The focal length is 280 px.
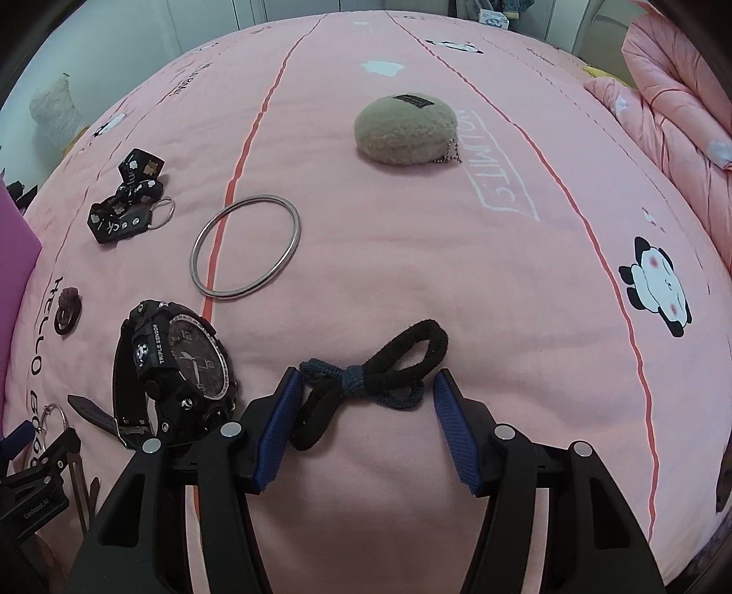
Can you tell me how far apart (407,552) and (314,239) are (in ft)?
0.52

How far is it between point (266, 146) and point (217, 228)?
88 mm

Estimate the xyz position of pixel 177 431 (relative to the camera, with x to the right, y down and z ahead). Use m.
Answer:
(-0.066, 0.041, 0.075)

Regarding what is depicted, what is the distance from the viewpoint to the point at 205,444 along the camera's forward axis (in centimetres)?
6.5

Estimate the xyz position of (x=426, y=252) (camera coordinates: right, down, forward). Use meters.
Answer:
(0.030, -0.030, 0.139)

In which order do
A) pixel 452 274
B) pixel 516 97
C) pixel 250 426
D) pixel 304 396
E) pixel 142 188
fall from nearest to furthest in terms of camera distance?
1. pixel 250 426
2. pixel 304 396
3. pixel 452 274
4. pixel 142 188
5. pixel 516 97

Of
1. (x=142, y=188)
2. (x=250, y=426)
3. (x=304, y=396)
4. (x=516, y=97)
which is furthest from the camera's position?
(x=516, y=97)

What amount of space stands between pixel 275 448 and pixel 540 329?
129 millimetres

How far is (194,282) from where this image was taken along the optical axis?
5.47 inches

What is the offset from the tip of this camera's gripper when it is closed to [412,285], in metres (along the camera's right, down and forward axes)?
(0.020, -0.049, 0.003)

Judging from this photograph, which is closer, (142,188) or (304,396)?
(304,396)

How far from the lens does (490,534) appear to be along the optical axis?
0.135 feet

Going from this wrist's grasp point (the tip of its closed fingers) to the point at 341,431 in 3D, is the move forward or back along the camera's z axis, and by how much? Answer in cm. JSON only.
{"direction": "back", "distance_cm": 2.3}

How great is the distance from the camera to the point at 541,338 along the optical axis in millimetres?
120

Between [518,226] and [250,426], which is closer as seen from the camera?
[250,426]

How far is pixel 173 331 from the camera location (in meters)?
0.09

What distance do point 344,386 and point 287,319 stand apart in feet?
0.15

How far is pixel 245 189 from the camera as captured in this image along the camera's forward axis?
0.17 m

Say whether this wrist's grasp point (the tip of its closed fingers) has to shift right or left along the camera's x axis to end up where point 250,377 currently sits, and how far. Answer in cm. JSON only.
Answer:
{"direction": "left", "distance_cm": 5.4}

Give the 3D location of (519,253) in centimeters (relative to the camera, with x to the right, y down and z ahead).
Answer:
(8.5, -3.3, 14.0)

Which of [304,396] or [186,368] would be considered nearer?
[186,368]

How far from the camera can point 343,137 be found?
0.614 feet

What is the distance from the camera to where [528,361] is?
11.5 cm

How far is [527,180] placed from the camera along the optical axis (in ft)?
0.56

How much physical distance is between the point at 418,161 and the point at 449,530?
20.2 centimetres

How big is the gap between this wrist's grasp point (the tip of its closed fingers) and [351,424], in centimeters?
2.5

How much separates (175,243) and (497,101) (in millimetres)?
358
